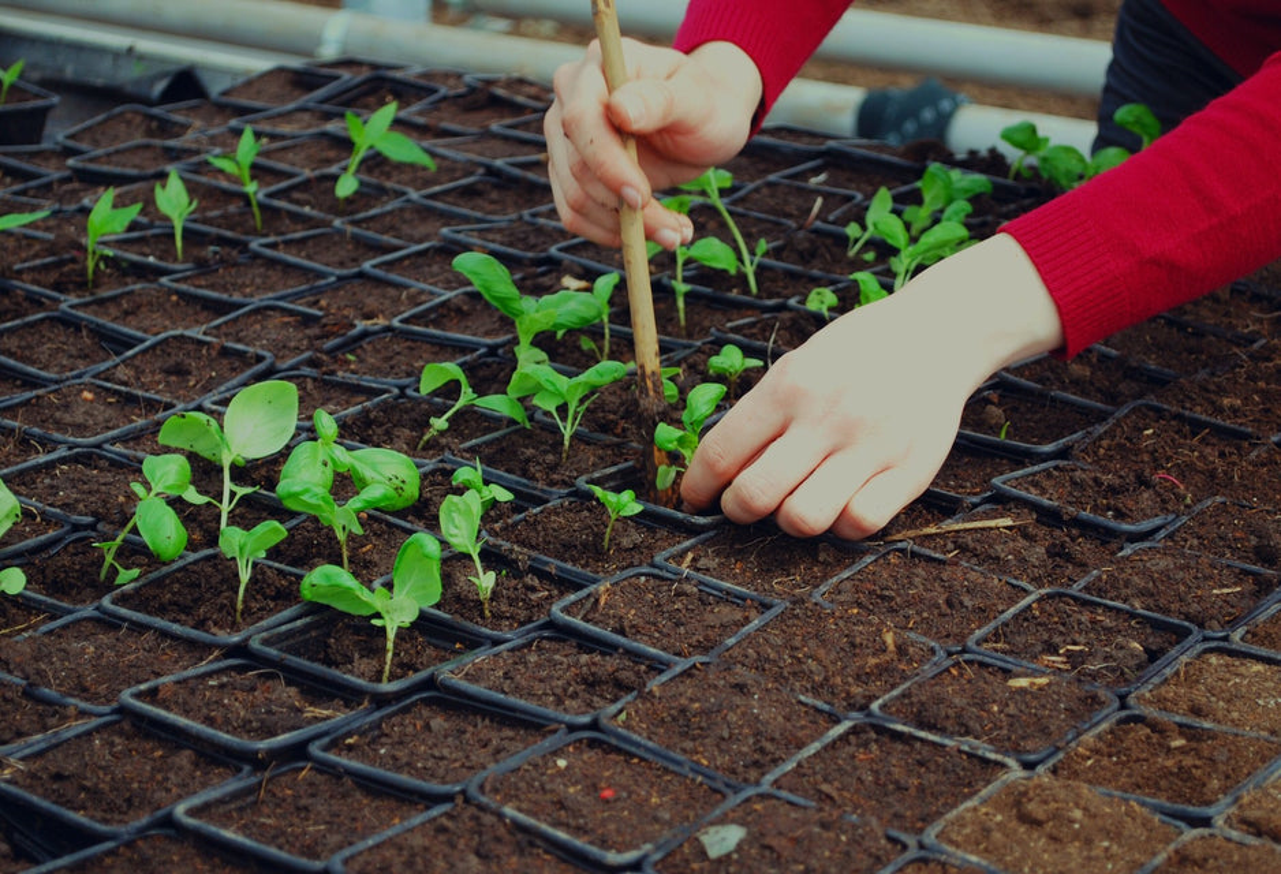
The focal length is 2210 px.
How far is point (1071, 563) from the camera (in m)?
0.81
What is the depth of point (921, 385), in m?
0.79
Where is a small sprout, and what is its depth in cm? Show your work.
Location: (363, 471)
Edge pixels: (280, 473), (418, 490)
Span in the image = √((418 - 280)² + (490 - 473)²) = 139 px
Physical span ≈ 5.0 cm
Depth = focal length × physical span / span in the image = 2210 × 5.0 / 139 = 79.5 cm
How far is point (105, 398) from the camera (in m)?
0.93
